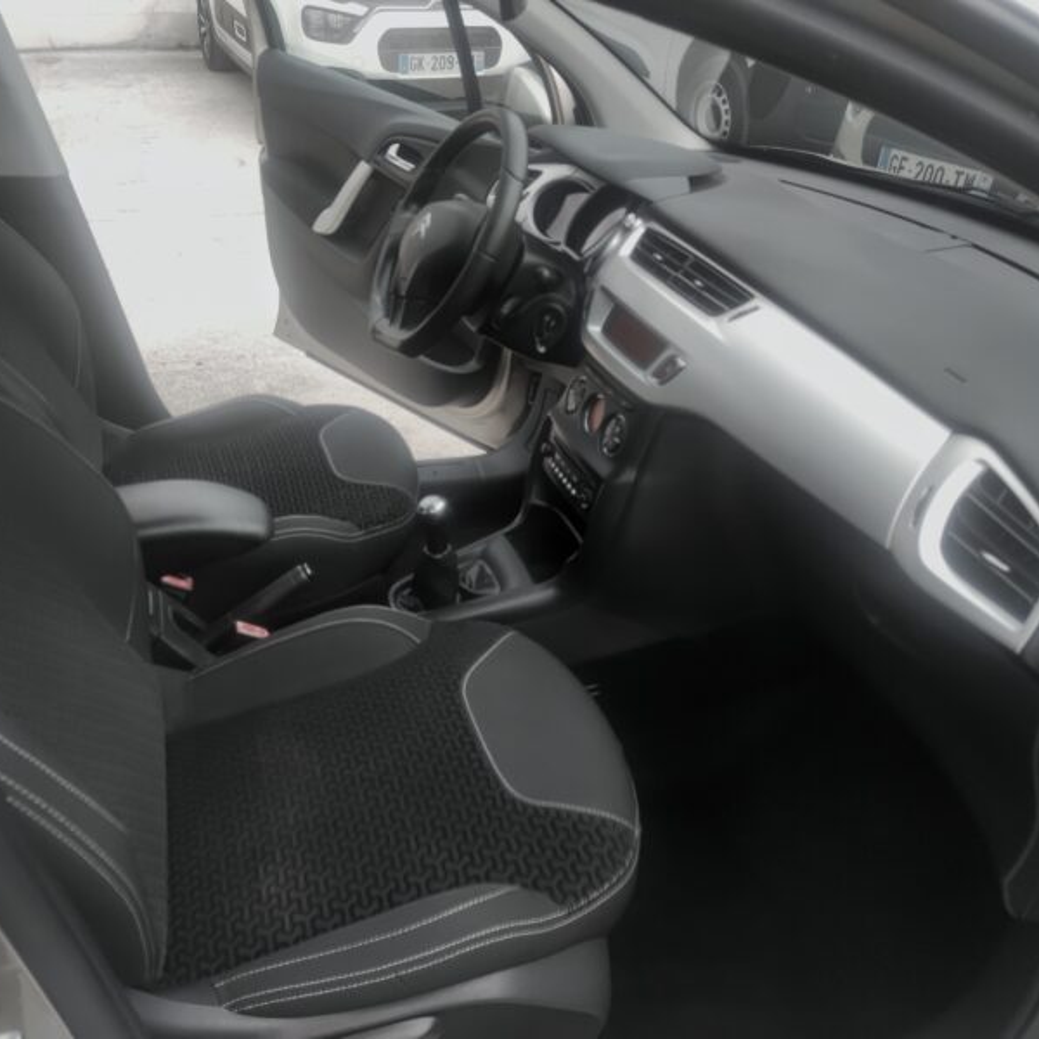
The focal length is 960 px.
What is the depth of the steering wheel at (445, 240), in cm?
138.4
